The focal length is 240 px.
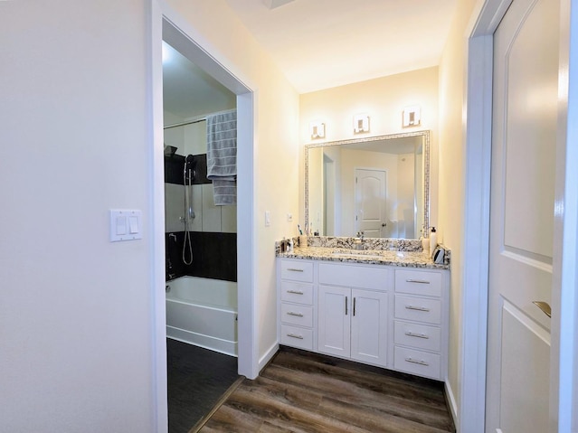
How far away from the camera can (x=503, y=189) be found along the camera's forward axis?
1.08 metres

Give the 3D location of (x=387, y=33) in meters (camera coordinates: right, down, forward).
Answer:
(0.71, -1.32, 1.75)

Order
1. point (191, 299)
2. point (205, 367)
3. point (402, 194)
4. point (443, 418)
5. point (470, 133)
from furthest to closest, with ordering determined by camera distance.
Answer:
point (191, 299)
point (402, 194)
point (205, 367)
point (443, 418)
point (470, 133)

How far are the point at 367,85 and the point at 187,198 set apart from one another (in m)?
2.52

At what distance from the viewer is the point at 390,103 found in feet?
7.51

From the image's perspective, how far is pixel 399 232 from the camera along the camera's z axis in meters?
2.31

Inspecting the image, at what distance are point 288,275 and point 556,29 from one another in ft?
6.39

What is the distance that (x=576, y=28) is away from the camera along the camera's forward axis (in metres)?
0.50

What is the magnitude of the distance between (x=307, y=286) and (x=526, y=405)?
139 cm

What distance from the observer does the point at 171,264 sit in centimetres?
303

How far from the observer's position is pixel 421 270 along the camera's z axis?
174 centimetres

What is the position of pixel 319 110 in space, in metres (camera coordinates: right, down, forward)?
(0.32, -1.12, 2.57)

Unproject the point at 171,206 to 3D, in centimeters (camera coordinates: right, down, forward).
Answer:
(-150, -13, 310)

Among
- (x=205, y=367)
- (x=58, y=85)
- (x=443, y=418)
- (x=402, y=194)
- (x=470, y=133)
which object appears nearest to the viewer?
(x=58, y=85)

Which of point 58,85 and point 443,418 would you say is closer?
point 58,85

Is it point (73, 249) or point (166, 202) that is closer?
point (73, 249)

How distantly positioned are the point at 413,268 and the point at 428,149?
112 cm

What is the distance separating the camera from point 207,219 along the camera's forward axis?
3.17 meters

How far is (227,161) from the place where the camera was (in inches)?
87.9

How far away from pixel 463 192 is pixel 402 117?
1.27 m

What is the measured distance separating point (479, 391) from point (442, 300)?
55 centimetres

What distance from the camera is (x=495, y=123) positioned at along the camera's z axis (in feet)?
3.79

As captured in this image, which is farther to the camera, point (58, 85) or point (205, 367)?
point (205, 367)
